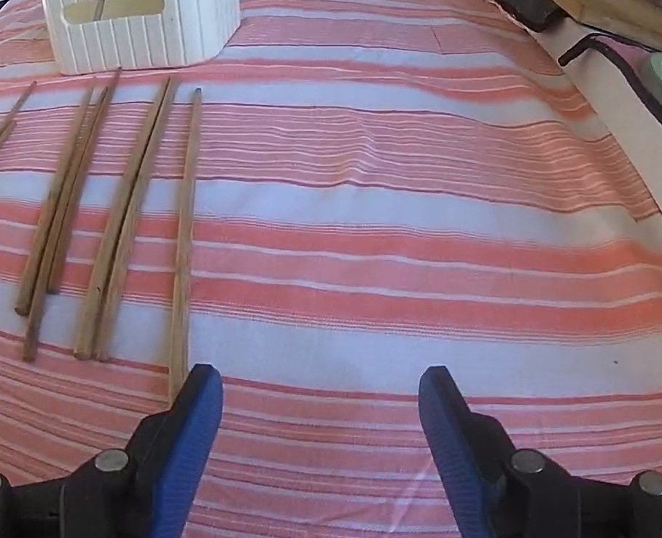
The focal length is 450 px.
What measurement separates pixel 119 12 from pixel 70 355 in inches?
10.99

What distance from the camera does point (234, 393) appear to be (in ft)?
0.479

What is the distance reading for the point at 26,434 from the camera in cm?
12.5

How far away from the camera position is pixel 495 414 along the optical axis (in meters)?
0.142

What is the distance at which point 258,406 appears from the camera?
0.471 feet

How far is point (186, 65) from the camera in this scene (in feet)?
1.059

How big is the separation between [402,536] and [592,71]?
1.069ft

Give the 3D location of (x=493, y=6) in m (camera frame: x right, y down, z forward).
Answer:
(0.218, -0.343, 0.490)

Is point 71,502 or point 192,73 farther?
point 192,73

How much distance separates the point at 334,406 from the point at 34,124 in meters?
0.294

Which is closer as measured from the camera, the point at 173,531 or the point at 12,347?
the point at 173,531

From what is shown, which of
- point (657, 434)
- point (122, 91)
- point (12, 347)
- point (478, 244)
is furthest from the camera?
point (122, 91)

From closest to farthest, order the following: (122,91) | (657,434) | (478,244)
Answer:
(657,434) → (478,244) → (122,91)

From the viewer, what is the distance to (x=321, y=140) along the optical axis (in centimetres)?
25.2

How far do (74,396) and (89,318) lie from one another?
1.35 inches

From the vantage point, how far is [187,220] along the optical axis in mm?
201

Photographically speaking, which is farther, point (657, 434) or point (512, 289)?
point (512, 289)

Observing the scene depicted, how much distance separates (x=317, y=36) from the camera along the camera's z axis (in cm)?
36.1

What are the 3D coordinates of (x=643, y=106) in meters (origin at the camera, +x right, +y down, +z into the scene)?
(0.187, -0.095, 0.206)

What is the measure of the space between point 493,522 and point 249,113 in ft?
0.863

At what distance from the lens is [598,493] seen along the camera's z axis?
67 mm

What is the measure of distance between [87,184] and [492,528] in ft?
0.794

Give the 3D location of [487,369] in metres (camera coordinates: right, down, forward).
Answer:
(0.057, 0.037, 0.154)
